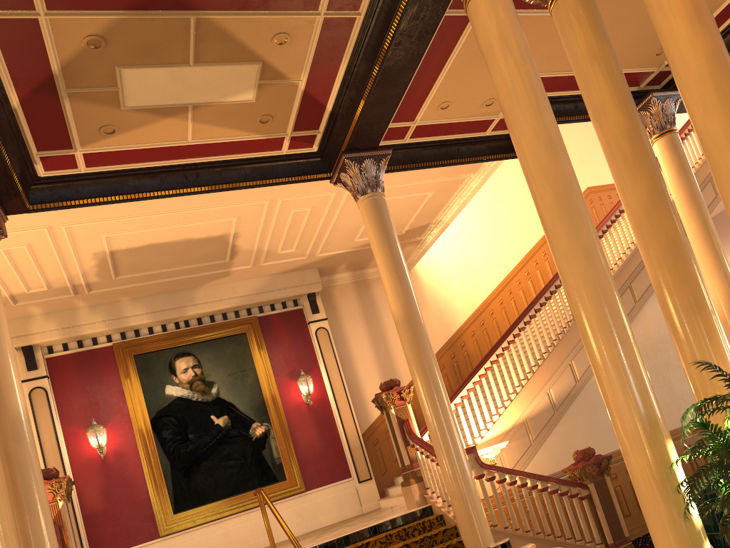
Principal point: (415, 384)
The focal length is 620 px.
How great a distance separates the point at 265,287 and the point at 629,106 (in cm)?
807

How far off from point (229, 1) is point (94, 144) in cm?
223

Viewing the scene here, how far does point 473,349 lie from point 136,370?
6.72 m

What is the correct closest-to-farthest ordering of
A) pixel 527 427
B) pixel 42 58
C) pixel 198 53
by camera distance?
pixel 42 58 → pixel 198 53 → pixel 527 427

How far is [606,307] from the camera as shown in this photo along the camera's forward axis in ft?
14.3

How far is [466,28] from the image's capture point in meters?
6.42

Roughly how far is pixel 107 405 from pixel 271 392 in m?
2.77

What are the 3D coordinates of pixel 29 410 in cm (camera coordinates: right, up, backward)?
(-623, -42, -1006)

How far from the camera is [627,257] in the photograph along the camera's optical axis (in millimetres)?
10529

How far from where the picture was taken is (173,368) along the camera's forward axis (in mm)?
11060

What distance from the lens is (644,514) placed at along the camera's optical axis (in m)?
4.35

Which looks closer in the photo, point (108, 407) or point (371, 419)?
point (108, 407)

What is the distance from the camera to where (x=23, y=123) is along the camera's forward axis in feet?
18.8

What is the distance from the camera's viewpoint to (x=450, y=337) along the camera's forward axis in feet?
44.0

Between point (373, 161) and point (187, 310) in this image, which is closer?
point (373, 161)

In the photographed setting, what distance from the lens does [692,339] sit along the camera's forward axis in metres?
4.67

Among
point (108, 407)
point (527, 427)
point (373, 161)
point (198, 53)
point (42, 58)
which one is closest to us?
point (42, 58)

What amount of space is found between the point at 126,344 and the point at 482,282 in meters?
7.49

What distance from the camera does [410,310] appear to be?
740 cm

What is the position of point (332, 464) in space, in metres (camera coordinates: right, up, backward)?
(-1.51, -1.50, -11.66)

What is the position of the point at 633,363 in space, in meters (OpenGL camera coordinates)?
(1.53, 0.15, -4.31)

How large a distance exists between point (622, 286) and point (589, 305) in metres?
6.56

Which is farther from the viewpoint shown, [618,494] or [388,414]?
[618,494]
